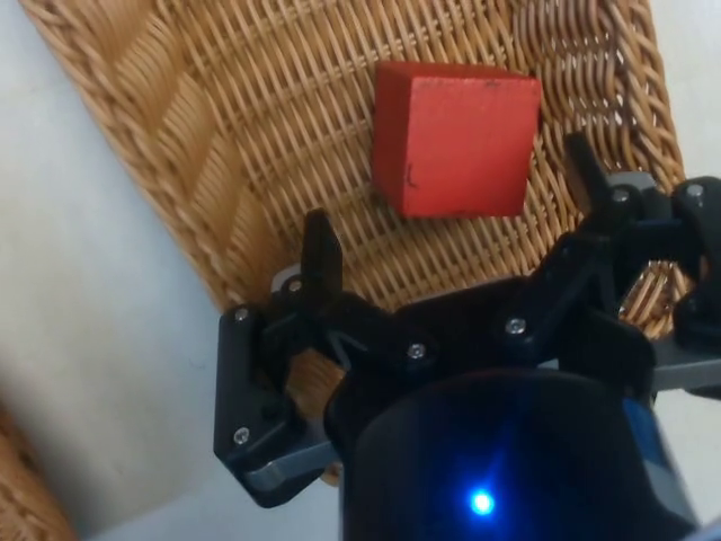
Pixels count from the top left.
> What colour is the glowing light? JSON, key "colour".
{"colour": "blue"}
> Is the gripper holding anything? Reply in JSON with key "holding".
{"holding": false}
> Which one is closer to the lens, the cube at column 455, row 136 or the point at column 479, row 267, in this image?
the cube at column 455, row 136
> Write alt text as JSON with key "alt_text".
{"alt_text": "A black robot gripper with open fingers above a red block in a wicker basket"}
